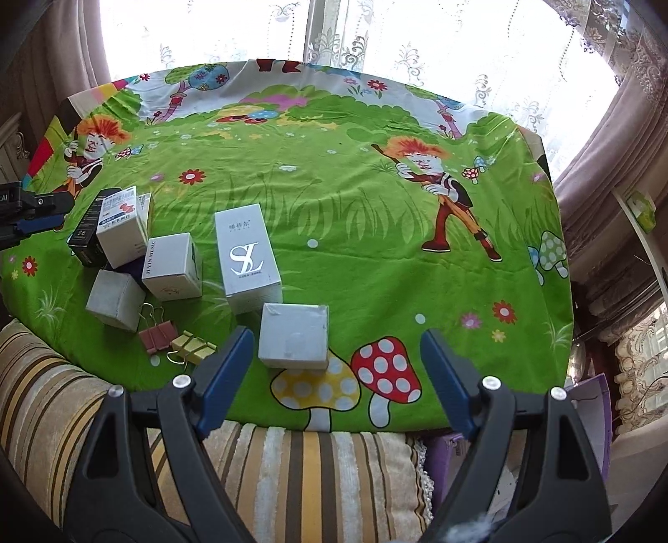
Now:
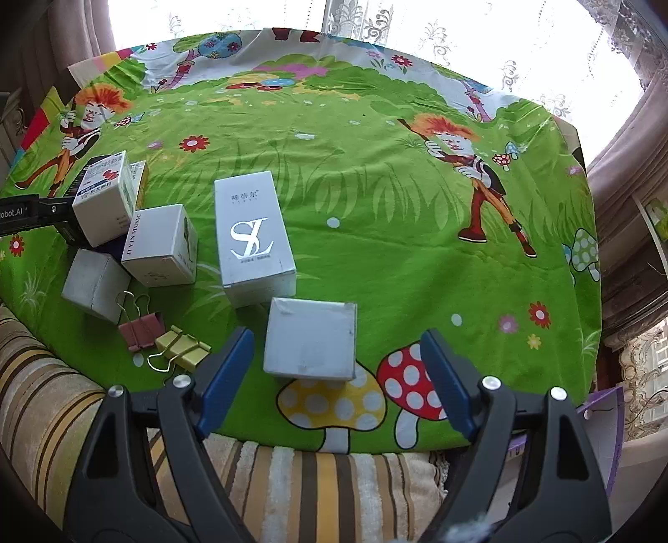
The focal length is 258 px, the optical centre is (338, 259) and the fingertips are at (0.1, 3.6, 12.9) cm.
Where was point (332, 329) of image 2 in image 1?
[309, 325]
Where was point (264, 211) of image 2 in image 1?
[255, 237]
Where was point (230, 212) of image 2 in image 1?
[229, 238]
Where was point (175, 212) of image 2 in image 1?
[184, 239]
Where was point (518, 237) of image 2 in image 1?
[482, 244]
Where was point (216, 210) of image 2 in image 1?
[217, 237]
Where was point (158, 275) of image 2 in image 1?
[172, 290]
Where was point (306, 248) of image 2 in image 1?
[291, 265]
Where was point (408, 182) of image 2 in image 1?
[377, 204]
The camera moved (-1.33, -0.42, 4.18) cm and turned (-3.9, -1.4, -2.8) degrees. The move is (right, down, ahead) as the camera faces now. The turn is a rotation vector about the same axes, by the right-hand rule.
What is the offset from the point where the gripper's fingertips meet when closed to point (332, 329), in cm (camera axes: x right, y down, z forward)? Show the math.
Match in image 1: (309, 325)
Lens distortion: small
With the camera's turn undone = (309, 325) rotated by (3.9, 1.4, 2.8) degrees = (313, 305)
Shift in y = 305 - 329 = -24 px
Pixels from centre = 305 - 259 = 46 px
Depth = (focal length * move down - pixels from centre * move ahead) / shift = (258 * (-0.42) - 46 * 4.18) / (-24) = (-108.36 - 192.28) / (-24) = -300.64 / (-24) = 12.5 cm
Right of the camera = (x - centre x) * depth / focal length = (332 - 338) * 12.5 / 258 = -0.3 cm
Down from the camera = (y - centre y) * depth / focal length = (329 - 259) * 12.5 / 258 = 3.4 cm
From the fingertips = (right, down, depth) - fingertips = (-0.3, 3.4, 12.5) - (0.1, 3.6, 12.9) = (-0.4, -0.2, -0.4) cm
Between the fingers? yes
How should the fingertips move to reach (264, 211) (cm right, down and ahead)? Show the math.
Match in image 1: (255, 237)
Lens distortion: small
With the camera's turn undone = (255, 237) rotated by (3.9, 1.4, 2.8) degrees = (263, 216)
Shift in y = 216 - 211 = 5 px, too small to triangulate
Estimated depth ≈ 15.2 cm
Right of the camera ≈ -4.5 cm
Down from the camera ≈ -2.9 cm
From the fingertips = (right, down, depth) - fingertips = (-4.5, -2.9, 15.2) - (0.1, 3.6, 12.9) = (-4.6, -6.5, 2.3) cm
Between the fingers? no
